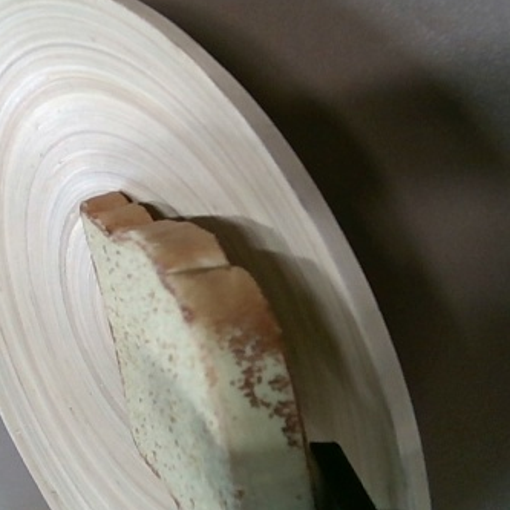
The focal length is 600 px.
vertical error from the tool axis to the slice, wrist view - 18 mm up.
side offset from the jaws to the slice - 21 mm right.
